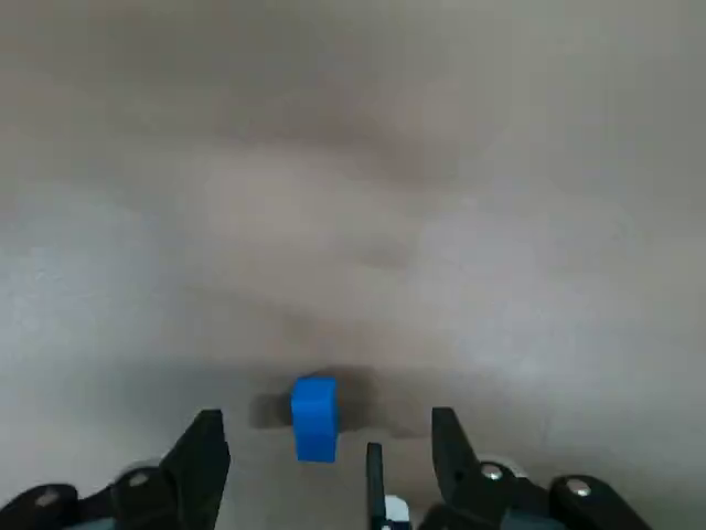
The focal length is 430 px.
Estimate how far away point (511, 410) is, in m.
0.23
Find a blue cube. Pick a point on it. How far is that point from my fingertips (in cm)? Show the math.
Where the fingertips would meet: at (331, 416), depth ≈ 15.6 cm
Blue cube: at (314, 411), depth ≈ 19.7 cm
Ahead = object depth − fingertip depth = 19.7 − 15.6 = 4.1 cm
Right of the fingertips ≈ -1.0 cm
Down from the fingertips ≈ 1.2 cm
Straight-line distance = √(ahead² + right² + down²) = √(4.1² + (-1.0)² + 1.2²) = 4.4 cm
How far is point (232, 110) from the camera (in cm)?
17.5
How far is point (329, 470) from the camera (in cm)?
24.3
